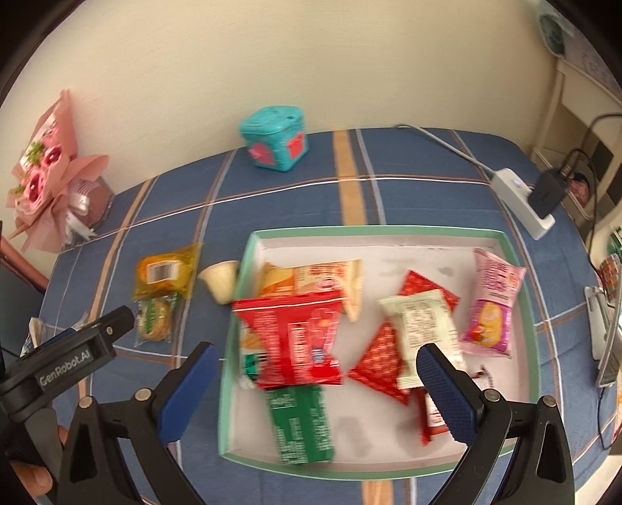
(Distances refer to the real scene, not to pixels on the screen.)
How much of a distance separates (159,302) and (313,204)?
22.6cm

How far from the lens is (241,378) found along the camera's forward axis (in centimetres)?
18.1

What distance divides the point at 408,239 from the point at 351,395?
167mm

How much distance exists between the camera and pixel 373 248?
251 millimetres

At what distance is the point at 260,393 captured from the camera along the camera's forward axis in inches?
7.77

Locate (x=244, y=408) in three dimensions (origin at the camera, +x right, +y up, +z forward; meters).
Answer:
(-0.066, -0.126, 0.191)

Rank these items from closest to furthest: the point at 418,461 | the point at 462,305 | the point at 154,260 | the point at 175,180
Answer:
the point at 418,461 < the point at 462,305 < the point at 154,260 < the point at 175,180

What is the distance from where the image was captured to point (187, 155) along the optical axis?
0.400m

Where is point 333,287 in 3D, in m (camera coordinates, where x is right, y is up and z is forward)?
(0.015, -0.011, 0.193)

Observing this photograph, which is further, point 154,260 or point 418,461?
point 154,260

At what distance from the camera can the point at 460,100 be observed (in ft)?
0.985

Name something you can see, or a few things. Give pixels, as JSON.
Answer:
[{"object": "charger", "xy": [544, 192]}]

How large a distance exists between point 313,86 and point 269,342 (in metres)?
0.393

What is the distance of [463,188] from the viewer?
0.910 feet

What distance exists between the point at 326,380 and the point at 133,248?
1.244ft

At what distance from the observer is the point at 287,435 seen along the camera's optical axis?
6.10 inches

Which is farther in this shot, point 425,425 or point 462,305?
point 462,305

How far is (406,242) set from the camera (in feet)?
0.803
